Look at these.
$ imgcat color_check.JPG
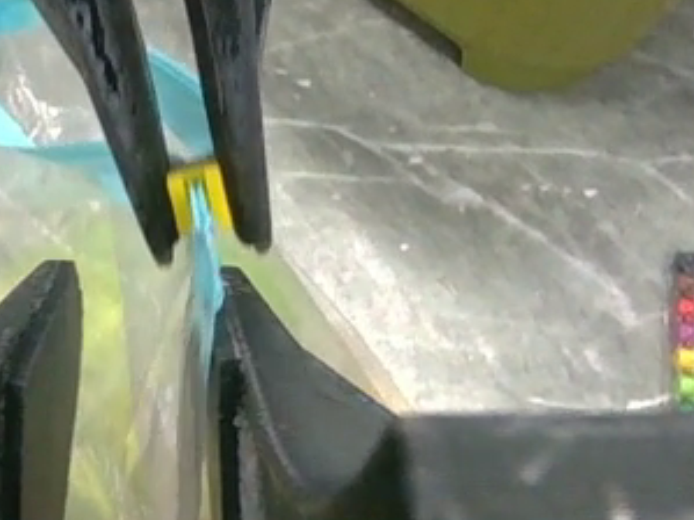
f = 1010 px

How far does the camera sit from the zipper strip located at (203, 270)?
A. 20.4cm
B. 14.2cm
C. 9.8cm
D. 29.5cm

B

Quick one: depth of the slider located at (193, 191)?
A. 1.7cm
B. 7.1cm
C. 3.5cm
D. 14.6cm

D

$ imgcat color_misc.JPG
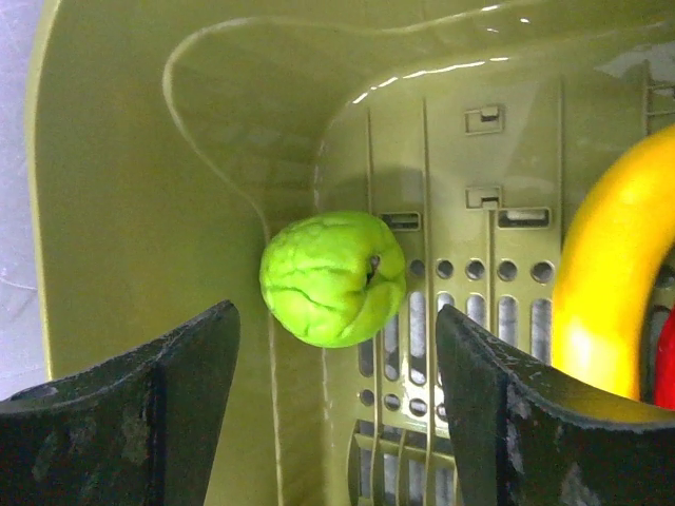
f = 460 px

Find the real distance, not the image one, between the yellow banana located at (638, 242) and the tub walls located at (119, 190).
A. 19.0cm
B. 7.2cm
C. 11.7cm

A

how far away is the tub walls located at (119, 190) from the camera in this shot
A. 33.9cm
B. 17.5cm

B

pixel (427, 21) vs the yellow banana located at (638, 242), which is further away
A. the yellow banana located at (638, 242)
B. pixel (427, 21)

B

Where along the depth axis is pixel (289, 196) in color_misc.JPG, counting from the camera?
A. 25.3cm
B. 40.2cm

A

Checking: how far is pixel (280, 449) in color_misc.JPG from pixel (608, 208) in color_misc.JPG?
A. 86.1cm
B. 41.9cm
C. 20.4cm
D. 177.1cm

C

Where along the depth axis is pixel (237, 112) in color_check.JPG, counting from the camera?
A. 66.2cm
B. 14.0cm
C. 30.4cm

B

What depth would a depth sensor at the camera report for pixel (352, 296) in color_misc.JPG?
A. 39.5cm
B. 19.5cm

B

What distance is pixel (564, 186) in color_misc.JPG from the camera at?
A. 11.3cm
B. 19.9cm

B

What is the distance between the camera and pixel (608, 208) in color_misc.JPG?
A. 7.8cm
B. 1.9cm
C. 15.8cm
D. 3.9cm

C

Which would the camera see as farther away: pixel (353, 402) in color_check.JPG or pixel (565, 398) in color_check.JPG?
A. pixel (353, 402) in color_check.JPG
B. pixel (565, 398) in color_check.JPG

B

